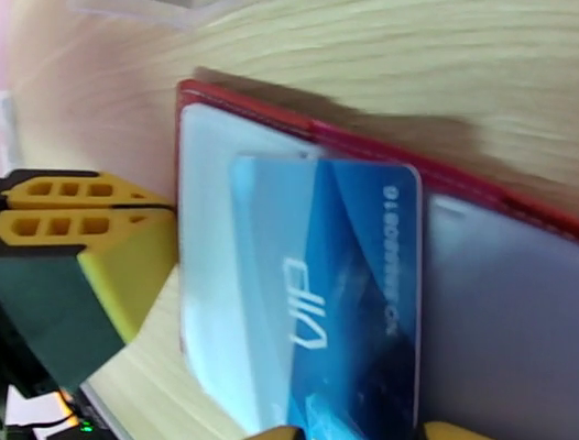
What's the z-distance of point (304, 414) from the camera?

Around 10.7 centimetres.

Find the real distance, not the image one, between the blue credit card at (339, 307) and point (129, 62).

Around 13.6 centimetres.

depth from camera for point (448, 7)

Around 7.3 centimetres.

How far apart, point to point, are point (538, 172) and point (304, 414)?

Around 7.8 centimetres.

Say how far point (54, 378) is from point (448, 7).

Around 15.7 centimetres.

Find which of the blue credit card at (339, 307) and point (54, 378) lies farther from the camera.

Point (54, 378).

